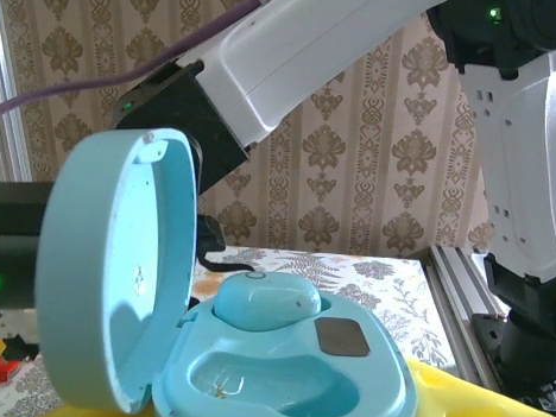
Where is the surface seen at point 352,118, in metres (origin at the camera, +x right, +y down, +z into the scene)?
(0.114, -0.139, 0.717)

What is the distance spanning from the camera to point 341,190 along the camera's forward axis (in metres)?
0.76

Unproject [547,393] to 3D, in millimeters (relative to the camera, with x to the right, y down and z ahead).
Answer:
(258, 178, 435)

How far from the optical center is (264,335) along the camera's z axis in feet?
0.29

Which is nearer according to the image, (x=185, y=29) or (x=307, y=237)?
(x=185, y=29)

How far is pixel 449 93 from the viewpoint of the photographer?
68.6 cm

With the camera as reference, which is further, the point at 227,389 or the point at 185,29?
the point at 185,29

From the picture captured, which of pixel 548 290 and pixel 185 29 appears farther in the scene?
pixel 185 29

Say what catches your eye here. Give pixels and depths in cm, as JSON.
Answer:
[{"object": "case", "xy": [286, 397], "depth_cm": 7.5}]

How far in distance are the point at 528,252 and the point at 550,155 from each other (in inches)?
3.37

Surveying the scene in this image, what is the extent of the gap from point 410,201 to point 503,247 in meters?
0.34

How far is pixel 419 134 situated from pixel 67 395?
0.71m

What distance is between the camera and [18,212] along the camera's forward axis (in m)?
0.23

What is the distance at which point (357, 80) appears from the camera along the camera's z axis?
2.285 ft

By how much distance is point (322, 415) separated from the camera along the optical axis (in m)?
0.07

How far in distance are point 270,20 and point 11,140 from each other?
691 mm

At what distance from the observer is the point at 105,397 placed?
0.07m

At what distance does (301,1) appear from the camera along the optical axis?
251 millimetres
